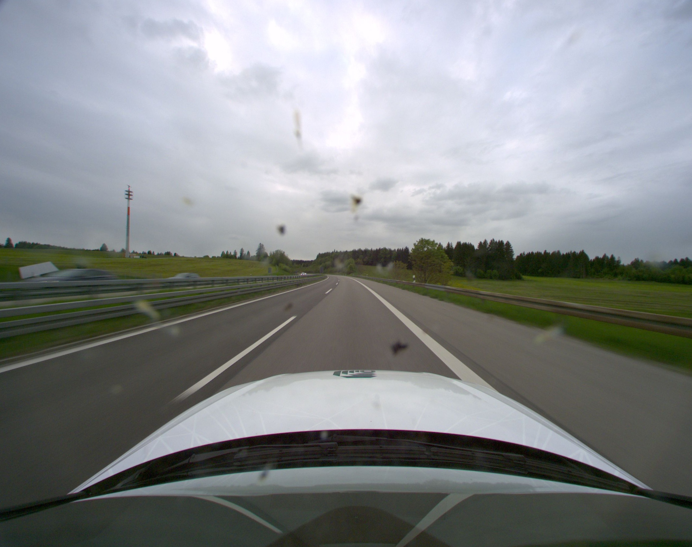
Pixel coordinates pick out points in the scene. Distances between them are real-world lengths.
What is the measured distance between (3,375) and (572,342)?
10.2 m

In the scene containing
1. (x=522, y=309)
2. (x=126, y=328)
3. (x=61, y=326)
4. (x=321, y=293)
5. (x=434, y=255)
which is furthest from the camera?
(x=434, y=255)

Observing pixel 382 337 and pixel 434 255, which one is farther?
pixel 434 255

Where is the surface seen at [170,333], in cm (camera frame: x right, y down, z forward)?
(-487, 164, 699)

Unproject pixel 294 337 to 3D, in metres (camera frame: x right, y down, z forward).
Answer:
(-1.33, 1.54, 6.15)

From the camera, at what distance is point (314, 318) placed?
8.88 metres

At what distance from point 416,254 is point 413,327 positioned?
38.2 meters

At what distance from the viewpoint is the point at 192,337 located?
649 centimetres

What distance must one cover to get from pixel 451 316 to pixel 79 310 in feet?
34.3

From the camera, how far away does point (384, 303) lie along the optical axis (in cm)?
1279

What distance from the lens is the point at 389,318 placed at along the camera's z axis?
27.5 ft

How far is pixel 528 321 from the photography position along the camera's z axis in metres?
7.40

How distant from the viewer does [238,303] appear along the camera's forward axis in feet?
46.0

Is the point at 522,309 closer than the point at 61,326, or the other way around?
the point at 61,326

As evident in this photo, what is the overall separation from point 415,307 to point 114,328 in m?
10.1

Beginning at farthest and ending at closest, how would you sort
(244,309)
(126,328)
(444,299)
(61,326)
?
(444,299) → (244,309) → (126,328) → (61,326)

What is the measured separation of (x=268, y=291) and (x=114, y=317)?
41.8 feet

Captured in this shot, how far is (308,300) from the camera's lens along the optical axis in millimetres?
14860

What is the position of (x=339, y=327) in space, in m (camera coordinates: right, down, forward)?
(-0.32, 1.53, 7.16)

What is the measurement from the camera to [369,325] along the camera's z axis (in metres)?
7.43

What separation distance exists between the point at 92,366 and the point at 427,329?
22.6 feet

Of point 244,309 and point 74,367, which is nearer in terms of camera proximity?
point 74,367

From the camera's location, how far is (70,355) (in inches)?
203
